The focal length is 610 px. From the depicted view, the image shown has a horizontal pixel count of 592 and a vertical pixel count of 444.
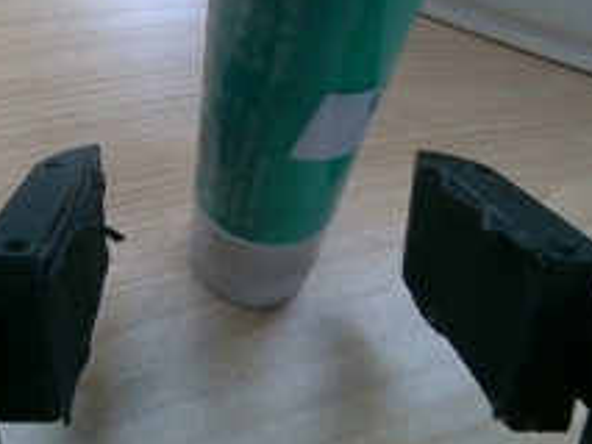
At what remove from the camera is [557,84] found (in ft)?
0.557

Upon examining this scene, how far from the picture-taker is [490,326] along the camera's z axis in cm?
8.2

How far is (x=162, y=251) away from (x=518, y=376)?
7.1 centimetres

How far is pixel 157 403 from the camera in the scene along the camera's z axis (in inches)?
4.21

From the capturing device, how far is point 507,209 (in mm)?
82

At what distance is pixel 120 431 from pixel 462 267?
0.206ft

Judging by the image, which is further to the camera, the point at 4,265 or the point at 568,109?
the point at 568,109

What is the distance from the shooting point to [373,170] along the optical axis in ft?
0.472

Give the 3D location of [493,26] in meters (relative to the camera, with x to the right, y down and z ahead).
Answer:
(0.052, -0.053, 0.170)

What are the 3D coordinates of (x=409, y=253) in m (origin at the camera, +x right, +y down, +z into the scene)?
(0.018, 0.005, 0.102)

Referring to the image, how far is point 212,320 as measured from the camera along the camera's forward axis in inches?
4.61

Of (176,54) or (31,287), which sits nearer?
(31,287)

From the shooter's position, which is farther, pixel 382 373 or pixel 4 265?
pixel 382 373

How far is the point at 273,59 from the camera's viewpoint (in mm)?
68

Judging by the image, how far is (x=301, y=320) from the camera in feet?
0.396

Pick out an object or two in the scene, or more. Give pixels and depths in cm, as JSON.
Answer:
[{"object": "glue stick", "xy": [304, 90], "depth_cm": 7.2}]

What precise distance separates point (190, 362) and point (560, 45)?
127 mm

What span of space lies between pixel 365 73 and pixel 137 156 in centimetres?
7.7
